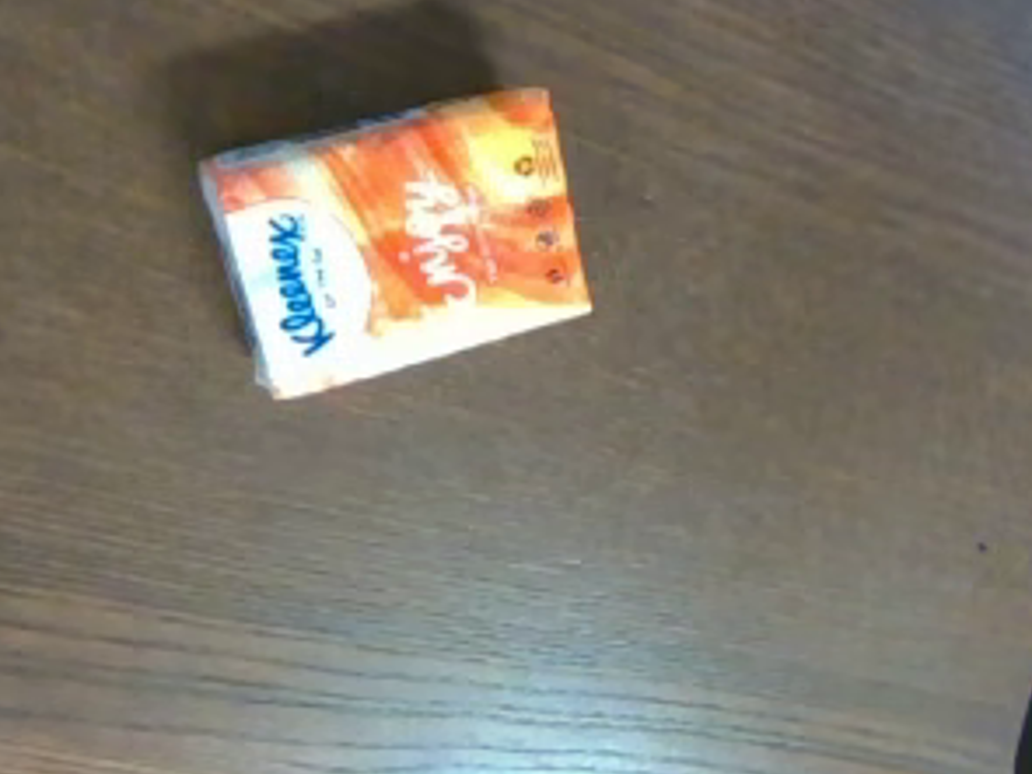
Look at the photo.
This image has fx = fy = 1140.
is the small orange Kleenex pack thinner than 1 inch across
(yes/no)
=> No.
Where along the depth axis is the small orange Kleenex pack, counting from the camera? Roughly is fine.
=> Roughly 9 inches.
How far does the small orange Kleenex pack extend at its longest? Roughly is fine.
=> Roughly 3 inches.
